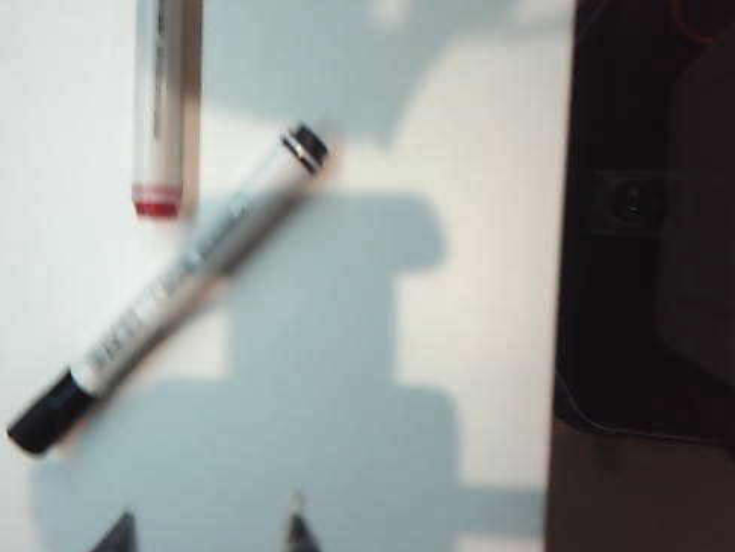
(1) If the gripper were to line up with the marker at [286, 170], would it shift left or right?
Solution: right
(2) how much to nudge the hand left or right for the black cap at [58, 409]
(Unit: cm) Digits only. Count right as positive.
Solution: -6.6
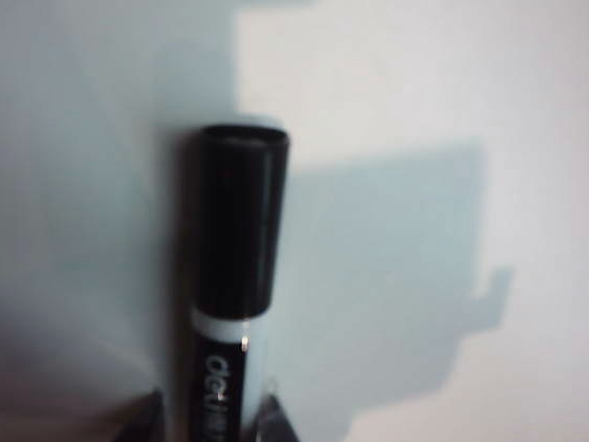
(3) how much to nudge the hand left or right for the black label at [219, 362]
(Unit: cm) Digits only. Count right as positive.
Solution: 0.2
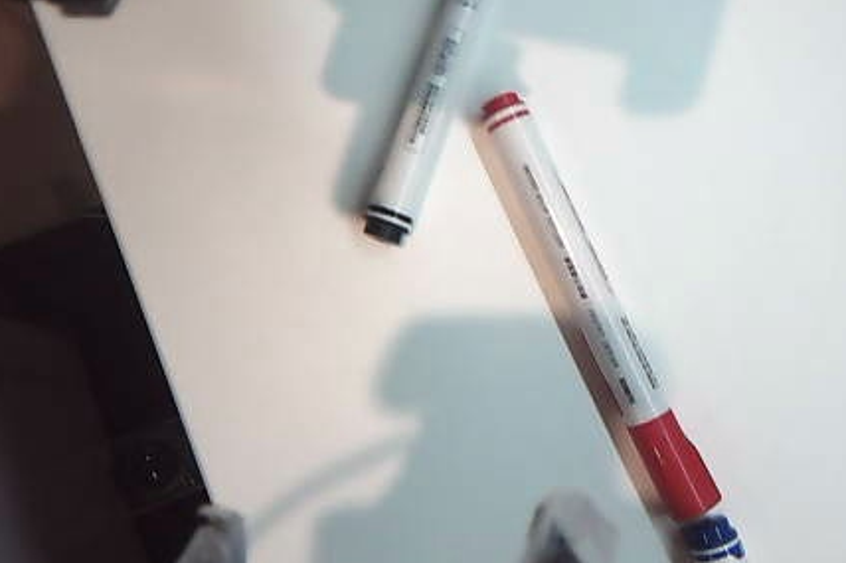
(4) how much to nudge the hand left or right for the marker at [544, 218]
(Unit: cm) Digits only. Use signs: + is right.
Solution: 2.8
